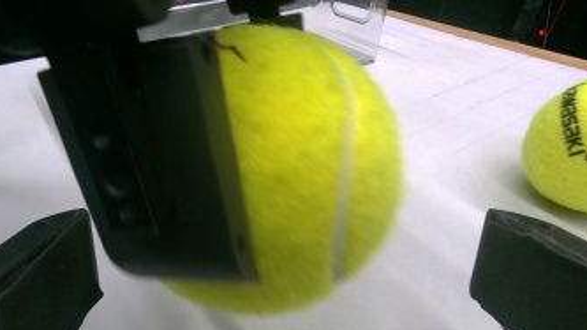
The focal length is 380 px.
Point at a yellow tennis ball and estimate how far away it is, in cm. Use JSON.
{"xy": [575, 140], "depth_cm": 16.8}
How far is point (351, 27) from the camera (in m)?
0.34
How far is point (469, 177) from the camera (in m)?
0.22
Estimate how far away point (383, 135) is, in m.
0.06
